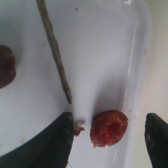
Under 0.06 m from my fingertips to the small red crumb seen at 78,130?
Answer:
Yes.
